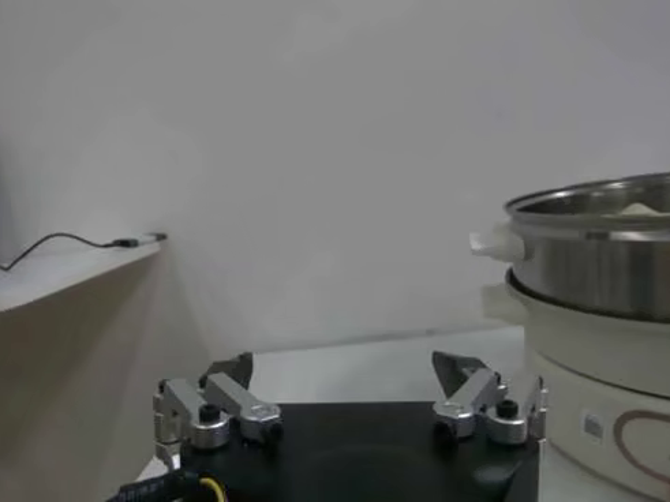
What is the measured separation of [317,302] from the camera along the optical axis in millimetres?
735

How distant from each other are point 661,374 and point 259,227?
0.55 meters

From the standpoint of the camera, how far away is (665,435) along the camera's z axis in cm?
31.3

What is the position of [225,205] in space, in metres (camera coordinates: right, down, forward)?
(-0.178, -0.074, 0.723)

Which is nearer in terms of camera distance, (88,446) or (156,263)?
(156,263)

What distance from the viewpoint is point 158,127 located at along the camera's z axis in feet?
2.34

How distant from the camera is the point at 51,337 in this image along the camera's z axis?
0.80 meters

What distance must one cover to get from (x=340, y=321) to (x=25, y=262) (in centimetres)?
50.3

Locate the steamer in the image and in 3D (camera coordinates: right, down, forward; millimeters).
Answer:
(644,274), at (205, 16, 301)

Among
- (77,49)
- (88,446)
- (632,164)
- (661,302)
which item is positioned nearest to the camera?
(661,302)

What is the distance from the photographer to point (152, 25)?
2.256 feet

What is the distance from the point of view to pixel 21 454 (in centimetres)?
84.8

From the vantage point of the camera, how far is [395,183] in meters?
0.69

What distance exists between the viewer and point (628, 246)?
30.4 cm

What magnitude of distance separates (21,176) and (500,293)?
2.585 ft

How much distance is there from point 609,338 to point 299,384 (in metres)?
0.39

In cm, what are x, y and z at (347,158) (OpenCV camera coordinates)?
(1.8, -14.1, 69.3)

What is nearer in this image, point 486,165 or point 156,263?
point 486,165
